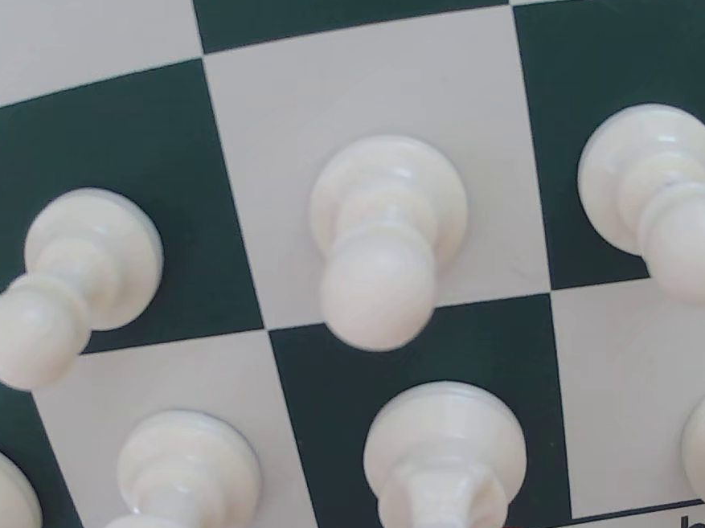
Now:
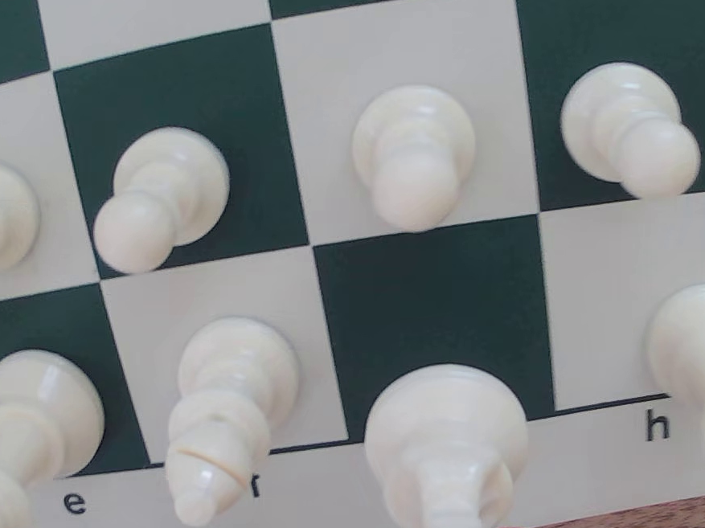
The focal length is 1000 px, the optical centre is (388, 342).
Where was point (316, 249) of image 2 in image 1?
[272, 334]
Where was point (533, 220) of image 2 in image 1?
[543, 300]
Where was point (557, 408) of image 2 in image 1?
[574, 516]
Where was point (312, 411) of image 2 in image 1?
[277, 513]
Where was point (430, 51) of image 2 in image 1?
[408, 89]
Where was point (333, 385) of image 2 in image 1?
[301, 485]
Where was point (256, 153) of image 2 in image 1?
[194, 218]
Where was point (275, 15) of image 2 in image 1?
[207, 48]
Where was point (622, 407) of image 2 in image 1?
[652, 513]
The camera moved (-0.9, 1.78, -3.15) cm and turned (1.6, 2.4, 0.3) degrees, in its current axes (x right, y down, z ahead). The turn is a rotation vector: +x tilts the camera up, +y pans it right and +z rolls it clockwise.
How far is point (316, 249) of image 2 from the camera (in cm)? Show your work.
In image 1: (272, 334)
Lens distortion: small
Without the rotation = (272, 334) rotated by (-1.6, -2.4, -0.3) degrees = (229, 363)
Disparity in y = 363 − 249 = 114 px
Pixels from centre = 363 − 342 = 21 px
Depth = (focal length × move down − pixels from centre × move ahead) / disparity = (1000 × 1.78 − 21 × (-3.15)) / 114 = (1780 − (-66.15)) / 114 = 1846.15 / 114 = 16.2 cm
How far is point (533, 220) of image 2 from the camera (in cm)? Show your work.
In image 1: (543, 300)
Lens distortion: small
Without the rotation = (543, 300) rotated by (-1.6, -2.4, -0.3) degrees = (500, 327)
Disparity in y = 327 − 220 = 107 px
Pixels from centre = 327 − 342 = -15 px
Depth = (focal length × move down − pixels from centre × move ahead) / disparity = (1000 × 1.78 − (-15) × (-3.15)) / 107 = (1780 − 47.25) / 107 = 1732.75 / 107 = 16.2 cm
